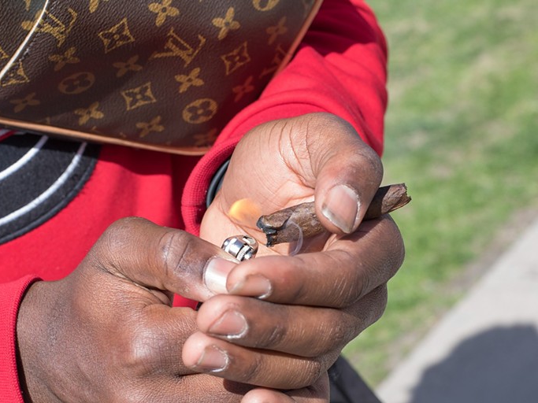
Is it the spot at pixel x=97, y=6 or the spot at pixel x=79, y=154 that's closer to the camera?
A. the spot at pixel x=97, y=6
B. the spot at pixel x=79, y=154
A
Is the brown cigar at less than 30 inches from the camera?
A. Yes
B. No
A
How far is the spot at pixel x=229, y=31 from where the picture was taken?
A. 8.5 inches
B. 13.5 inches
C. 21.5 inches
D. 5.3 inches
C
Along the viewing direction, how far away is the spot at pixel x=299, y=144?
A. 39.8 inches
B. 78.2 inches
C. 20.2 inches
C
